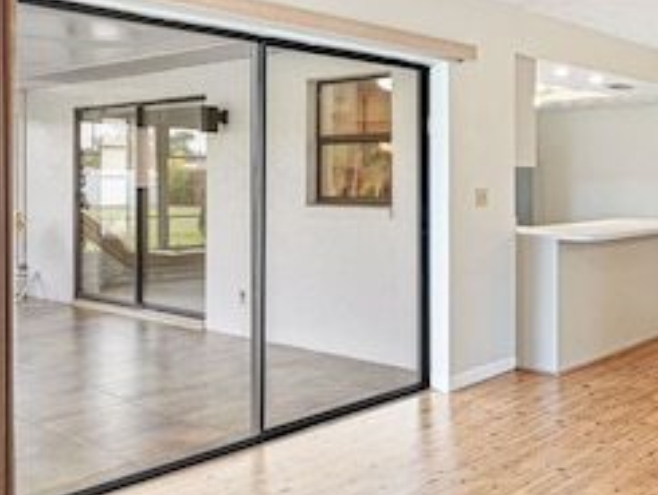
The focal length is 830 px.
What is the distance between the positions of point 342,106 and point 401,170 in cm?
54

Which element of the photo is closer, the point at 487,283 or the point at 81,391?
the point at 81,391

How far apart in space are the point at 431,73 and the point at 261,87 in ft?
4.10

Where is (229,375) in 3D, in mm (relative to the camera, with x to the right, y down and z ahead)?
(-462, 640, 4556)

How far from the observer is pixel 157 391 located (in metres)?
4.64

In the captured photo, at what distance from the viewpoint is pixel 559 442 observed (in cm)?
408

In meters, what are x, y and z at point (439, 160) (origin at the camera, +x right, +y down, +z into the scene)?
(0.68, -0.53, 5.01)

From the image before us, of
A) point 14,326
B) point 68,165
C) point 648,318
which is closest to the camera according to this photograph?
point 14,326

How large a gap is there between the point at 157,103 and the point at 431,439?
2133mm

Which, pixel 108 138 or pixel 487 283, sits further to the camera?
pixel 487 283

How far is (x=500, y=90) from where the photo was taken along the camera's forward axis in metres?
5.25

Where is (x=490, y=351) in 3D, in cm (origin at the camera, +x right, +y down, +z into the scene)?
(106, 68, 539)

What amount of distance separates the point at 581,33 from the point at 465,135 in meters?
1.64

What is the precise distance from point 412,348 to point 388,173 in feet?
3.61

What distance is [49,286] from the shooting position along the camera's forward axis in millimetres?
4177

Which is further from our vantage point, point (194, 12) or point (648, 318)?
point (648, 318)

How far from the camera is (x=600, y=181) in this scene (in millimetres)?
9943

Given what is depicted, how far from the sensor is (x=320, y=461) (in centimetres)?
411

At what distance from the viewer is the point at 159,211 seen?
4.40 m

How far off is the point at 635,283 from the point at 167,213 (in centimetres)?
361

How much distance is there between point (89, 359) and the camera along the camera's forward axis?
4548mm

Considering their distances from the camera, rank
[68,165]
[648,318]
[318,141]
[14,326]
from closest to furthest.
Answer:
1. [14,326]
2. [68,165]
3. [318,141]
4. [648,318]

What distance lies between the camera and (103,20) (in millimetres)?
3732
